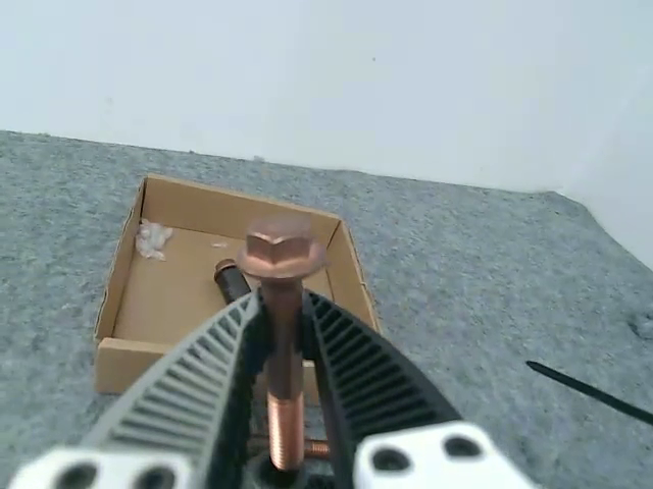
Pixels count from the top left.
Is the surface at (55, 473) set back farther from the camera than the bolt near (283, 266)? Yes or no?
No
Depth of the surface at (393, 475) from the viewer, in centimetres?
7 cm
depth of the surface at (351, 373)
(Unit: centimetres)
9 cm
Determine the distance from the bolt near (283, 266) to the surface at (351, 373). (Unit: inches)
1 in
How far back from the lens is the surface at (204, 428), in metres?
0.08 m
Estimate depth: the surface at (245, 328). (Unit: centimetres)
11 cm
